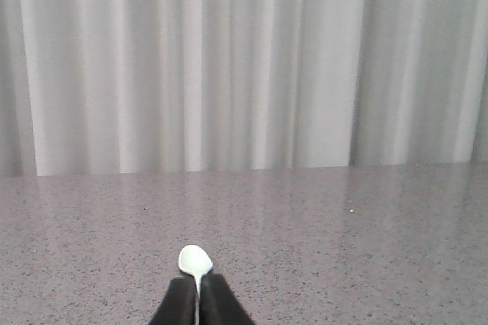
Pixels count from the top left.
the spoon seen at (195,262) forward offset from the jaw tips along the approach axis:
26 centimetres
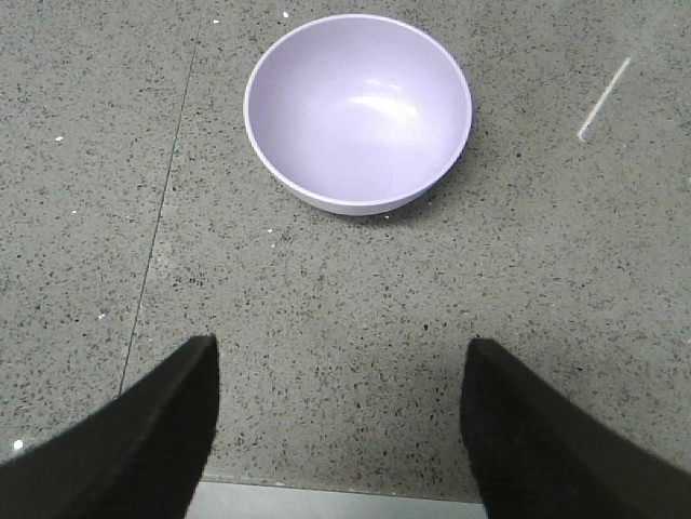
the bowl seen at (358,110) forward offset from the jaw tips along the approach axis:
27 centimetres
